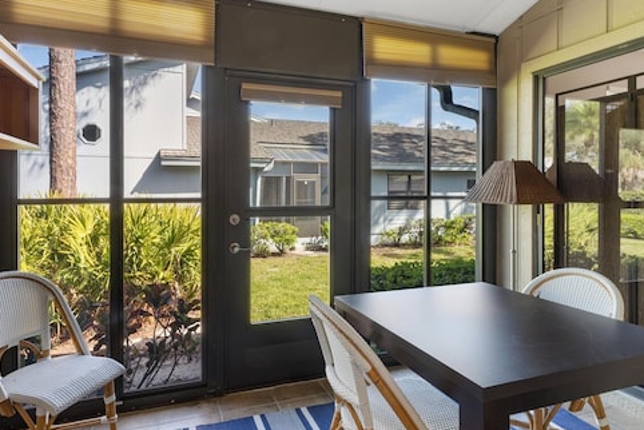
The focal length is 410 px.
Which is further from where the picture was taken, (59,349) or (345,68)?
(345,68)

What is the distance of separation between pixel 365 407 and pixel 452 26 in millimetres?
2743

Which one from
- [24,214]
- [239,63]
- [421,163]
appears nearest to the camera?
[24,214]

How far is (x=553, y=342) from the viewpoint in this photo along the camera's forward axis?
1.39m

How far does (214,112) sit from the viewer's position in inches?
97.1

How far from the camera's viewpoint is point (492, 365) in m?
1.21

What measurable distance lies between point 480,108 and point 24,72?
3.00 meters

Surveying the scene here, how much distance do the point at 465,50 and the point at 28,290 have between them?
3.17 metres

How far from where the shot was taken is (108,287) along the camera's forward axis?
7.54 ft

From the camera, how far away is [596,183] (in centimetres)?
275

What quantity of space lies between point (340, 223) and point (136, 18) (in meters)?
1.76

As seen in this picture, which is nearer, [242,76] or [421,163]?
[242,76]

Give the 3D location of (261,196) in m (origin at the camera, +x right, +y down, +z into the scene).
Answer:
(-0.40, -0.12, 2.65)

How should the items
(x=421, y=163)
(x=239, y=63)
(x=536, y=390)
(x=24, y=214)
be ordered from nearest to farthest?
(x=536, y=390)
(x=24, y=214)
(x=239, y=63)
(x=421, y=163)

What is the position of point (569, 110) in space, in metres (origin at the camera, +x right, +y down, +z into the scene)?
(1.63, -0.70, 2.89)

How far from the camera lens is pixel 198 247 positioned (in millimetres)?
2497

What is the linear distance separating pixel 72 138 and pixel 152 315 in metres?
1.13

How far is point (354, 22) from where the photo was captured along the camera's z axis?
2.80 meters

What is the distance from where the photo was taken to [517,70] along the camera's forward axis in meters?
3.11

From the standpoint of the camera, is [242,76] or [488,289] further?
[242,76]

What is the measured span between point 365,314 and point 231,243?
1191mm

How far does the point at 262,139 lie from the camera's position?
2.63 m

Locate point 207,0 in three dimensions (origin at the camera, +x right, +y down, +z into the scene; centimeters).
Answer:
(-68, -127, 237)
